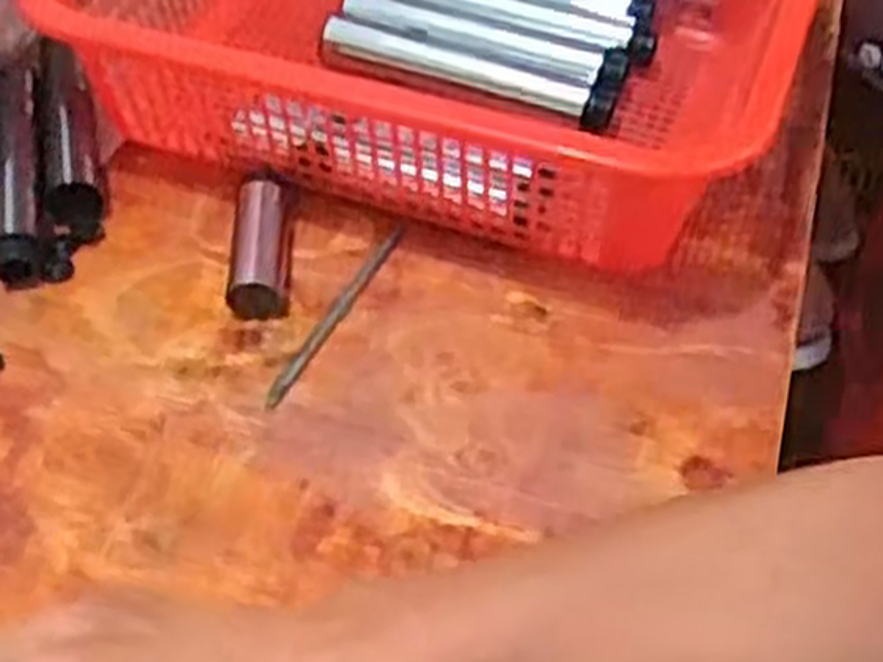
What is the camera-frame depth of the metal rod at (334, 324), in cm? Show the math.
Edge pixels: (402, 226), (265, 409)
Actual span across the view: about 9.9 cm
Span in pixels = sqrt((402 - 265)^2 + (409 - 226)^2) = 229 px
Focal length: about 1260 px
Depth = focal length * actual span / span in pixels = 1260 * 9.9 / 229 = 54.5 cm
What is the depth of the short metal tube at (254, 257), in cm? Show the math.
Edge pixels: (264, 175), (254, 322)
Actual span across the view: about 6.6 cm
Span in pixels = sqrt((264 - 254)^2 + (322 - 175)^2) = 147 px
Depth = focal length * actual span / span in pixels = 1260 * 6.6 / 147 = 56.6 cm
